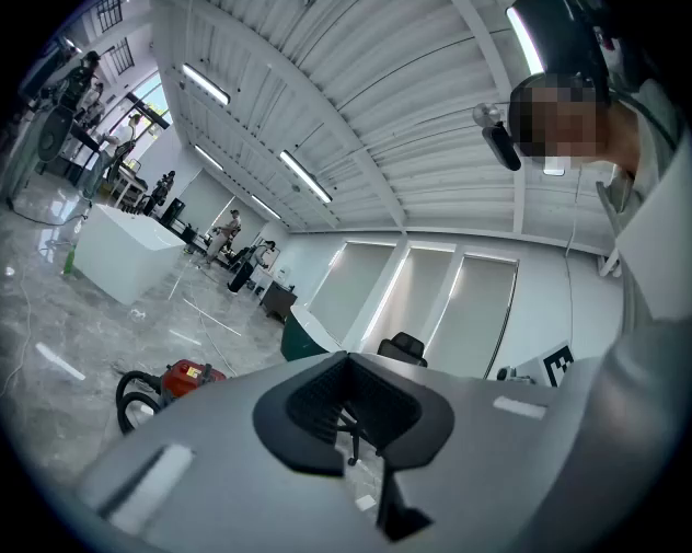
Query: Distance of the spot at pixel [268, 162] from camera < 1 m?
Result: no
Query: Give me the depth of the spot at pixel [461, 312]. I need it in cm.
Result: Somewhere near 179.2 cm.
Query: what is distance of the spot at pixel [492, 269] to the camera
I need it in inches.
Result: About 68.8 in.
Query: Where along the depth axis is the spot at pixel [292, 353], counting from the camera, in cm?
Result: I'd say 210.5 cm.
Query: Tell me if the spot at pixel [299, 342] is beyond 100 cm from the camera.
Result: yes
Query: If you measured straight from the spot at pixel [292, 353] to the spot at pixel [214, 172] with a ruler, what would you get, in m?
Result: Around 5.817 m, point to point.
